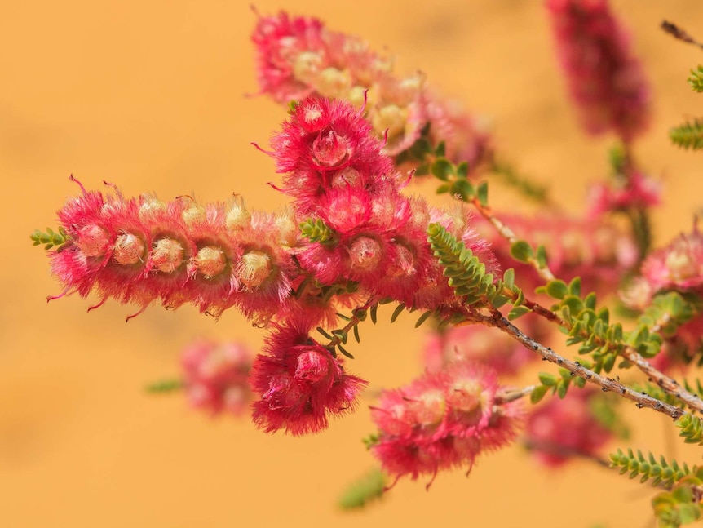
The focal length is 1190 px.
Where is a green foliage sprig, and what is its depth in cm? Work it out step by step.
Location: (472, 274)
Opposite edges: (427, 235), (519, 315)
Size in the image = sqrt((519 - 427)^2 + (315 - 235)^2) = 122 px
Physical size: about 1.6 cm
Distance from the camera = focal length * physical size / size in the image = 1190 * 1.6 / 122 = 15.6 cm
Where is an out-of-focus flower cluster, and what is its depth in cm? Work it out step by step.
Location: (360, 85)
Opposite edges: (254, 33), (488, 150)
Size in the image = sqrt((488 - 254)^2 + (150 - 33)^2) = 262 px
Physical size: about 4.4 cm
Distance from the camera = focal length * physical size / size in the image = 1190 * 4.4 / 262 = 20.0 cm
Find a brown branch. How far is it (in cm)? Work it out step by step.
Location: (576, 366)
Opposite edges: (471, 313), (677, 418)
Size in the image = sqrt((677 - 471)^2 + (418 - 313)^2) = 231 px
Physical size: about 3.1 cm
Distance from the camera = focal length * physical size / size in the image = 1190 * 3.1 / 231 = 16.0 cm
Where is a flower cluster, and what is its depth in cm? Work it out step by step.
Location: (269, 241)
Opposite edges: (54, 260), (462, 211)
Size in the image = sqrt((462 - 54)^2 + (260 - 211)^2) = 411 px
Physical size: about 5.3 cm
Distance from the camera = focal length * physical size / size in the image = 1190 * 5.3 / 411 = 15.3 cm
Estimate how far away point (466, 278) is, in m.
0.155
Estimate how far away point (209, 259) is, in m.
0.152
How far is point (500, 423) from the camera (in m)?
0.181
